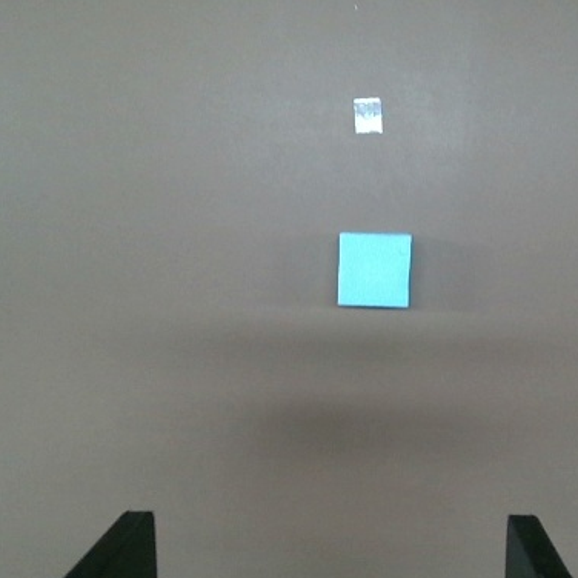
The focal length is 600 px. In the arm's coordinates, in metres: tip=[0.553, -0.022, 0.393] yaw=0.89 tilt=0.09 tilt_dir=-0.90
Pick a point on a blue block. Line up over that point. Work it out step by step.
Blue block: at (374, 259)
Going straight down, the gripper lands at: (366, 303)
Offset right in the picture ≈ 0.007 m
Offset up in the picture ≈ 0.036 m
Picture right, in the arm's axes = (cos(yaw), sin(yaw)) = (cos(0.89), sin(0.89)) = (0.629, 0.777)
Picture up, in the arm's axes = (-sin(yaw), cos(yaw)) = (-0.777, 0.629)
Move = offset right * picture right + offset up * picture up = 0.007 * (0.629, 0.777) + 0.036 * (-0.777, 0.629) = (-0.024, 0.028) m
New position = tip + move = (0.553, -0.022) + (-0.024, 0.028) = (0.529, 0.006) m
Length of the move = sqrt((-0.024)^2 + 0.028^2) = 0.037 m
Lined up already (within 0.02 m)? 0.037 >= 0.02, so no
